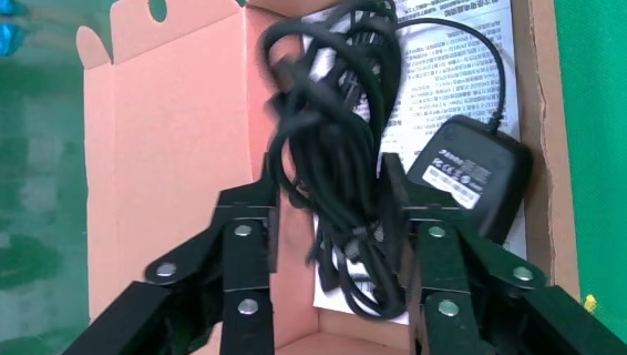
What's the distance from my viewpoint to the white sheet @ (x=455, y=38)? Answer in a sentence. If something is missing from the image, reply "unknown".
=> From the look of it, the white sheet @ (x=455, y=38) is 26.6 centimetres from the camera.
